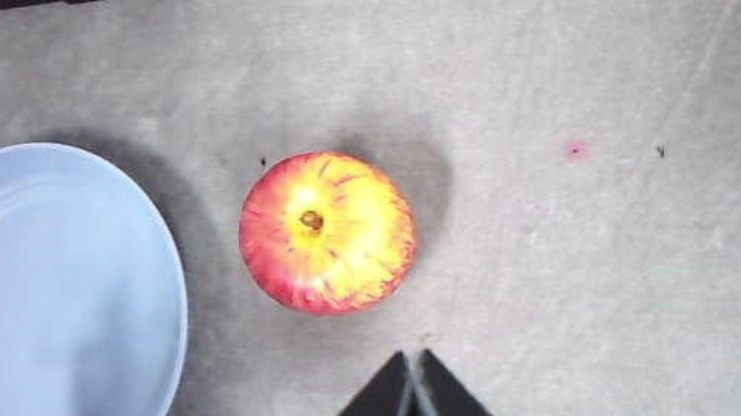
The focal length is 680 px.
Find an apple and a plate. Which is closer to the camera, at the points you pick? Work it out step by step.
Apple: at (328, 235), depth ≈ 28.5 cm
Plate: at (56, 307), depth ≈ 38.9 cm
Compare the depths: 28.5 < 38.9
Answer: apple
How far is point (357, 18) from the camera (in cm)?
35.3
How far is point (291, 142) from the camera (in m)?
0.359
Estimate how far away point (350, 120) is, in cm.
35.1
